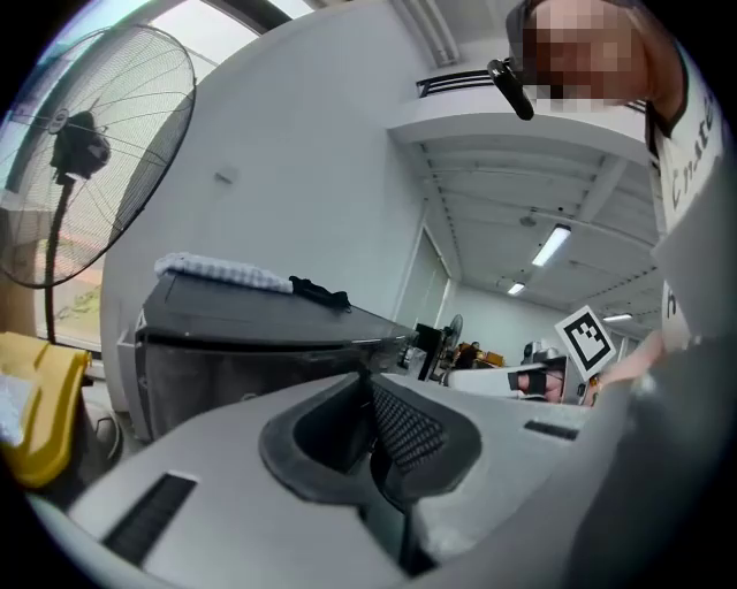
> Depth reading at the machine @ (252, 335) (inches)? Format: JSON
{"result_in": 5.3}
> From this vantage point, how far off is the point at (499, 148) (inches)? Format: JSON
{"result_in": 44.7}
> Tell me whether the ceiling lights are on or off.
They are on.
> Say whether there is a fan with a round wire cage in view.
Yes, there is.
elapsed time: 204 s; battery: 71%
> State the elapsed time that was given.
The elapsed time is 204 s.
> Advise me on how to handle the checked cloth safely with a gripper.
Pinch a fold of the cloth gently and lift it slowly so it doesn't drag other things along.
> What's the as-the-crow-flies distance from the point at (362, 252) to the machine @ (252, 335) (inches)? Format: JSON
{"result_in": 51.8}
